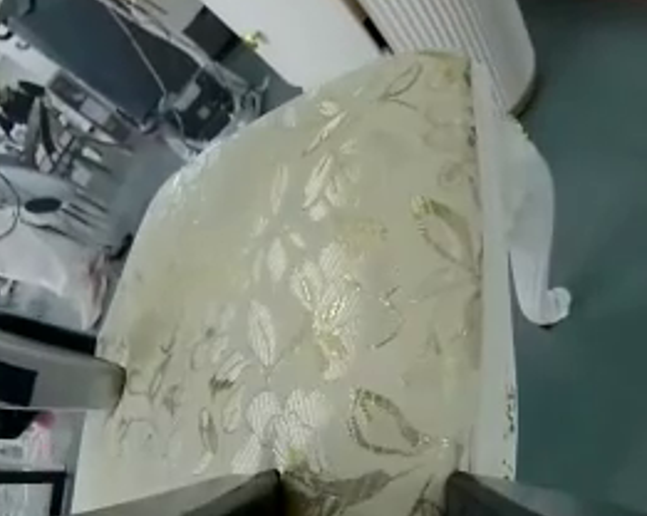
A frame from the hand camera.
| nearer item, the point at (x=63, y=477) vs the point at (x=35, y=271) | point at (x=63, y=477) |
| sensor-to-point at (x=254, y=467) distance (centimeters) | 10.4 |
| front-most of the point at (x=83, y=393), the point at (x=497, y=55) | point at (x=83, y=393) |
| the point at (x=616, y=13) vs the point at (x=102, y=35) nearer camera | point at (x=616, y=13) |
